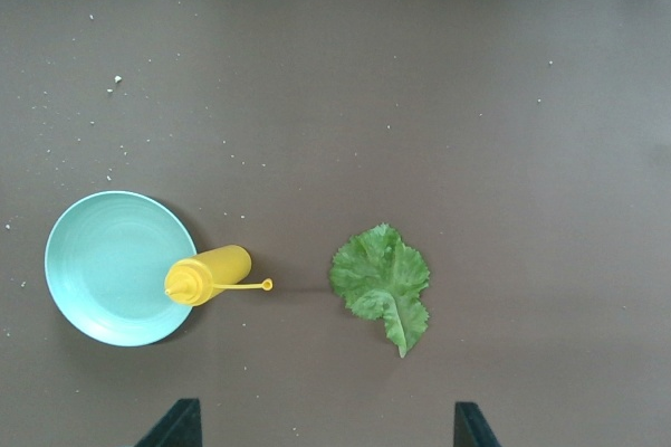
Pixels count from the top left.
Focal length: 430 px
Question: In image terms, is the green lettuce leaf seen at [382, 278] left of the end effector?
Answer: no

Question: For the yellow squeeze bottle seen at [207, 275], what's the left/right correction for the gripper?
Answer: left: 135 millimetres

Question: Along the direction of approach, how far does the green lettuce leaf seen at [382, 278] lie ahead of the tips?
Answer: 385 millimetres

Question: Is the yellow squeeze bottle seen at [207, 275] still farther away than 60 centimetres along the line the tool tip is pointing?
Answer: no

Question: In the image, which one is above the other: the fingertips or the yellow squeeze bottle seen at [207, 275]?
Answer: the yellow squeeze bottle seen at [207, 275]

